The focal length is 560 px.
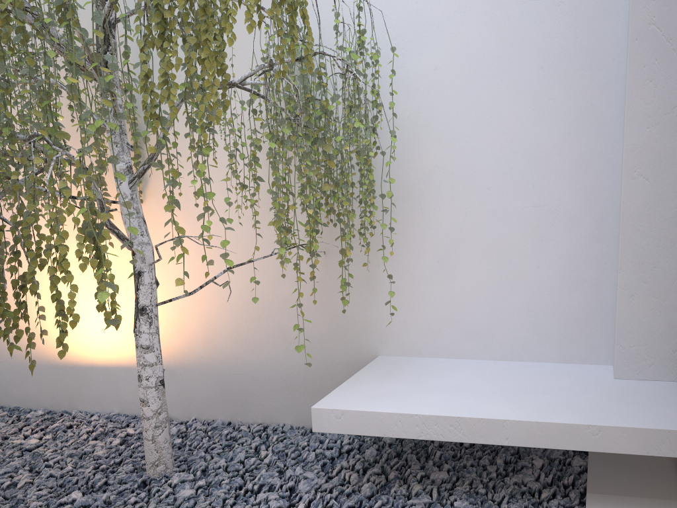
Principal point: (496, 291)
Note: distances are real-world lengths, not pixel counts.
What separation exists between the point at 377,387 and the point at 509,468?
70 centimetres

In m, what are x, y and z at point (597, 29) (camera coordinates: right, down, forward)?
(0.42, -1.11, 2.36)

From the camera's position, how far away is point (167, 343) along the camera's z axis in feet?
9.99

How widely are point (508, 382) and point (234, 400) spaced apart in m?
1.62

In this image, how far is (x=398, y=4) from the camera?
250 centimetres

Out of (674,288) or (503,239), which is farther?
(503,239)

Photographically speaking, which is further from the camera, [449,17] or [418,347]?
[418,347]

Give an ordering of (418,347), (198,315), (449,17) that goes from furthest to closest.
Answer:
(198,315), (418,347), (449,17)

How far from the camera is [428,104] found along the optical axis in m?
2.55

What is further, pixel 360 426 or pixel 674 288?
pixel 674 288

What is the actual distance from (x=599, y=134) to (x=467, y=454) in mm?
1584

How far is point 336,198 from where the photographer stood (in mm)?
2249

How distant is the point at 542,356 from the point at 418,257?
77 centimetres

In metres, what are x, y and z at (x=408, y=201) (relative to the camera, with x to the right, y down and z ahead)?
(-0.42, -0.43, 2.65)

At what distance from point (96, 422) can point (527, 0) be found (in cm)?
310

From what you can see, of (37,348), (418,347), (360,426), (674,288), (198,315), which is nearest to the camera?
(360,426)

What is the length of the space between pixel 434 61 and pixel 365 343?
1.39m

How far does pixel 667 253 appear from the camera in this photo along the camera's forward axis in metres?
2.29

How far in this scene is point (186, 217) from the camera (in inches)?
113

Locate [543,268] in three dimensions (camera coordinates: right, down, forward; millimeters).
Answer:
(225, -106, 2588)

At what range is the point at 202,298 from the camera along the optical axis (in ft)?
9.69

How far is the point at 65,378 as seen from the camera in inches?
126

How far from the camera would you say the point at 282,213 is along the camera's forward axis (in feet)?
6.10
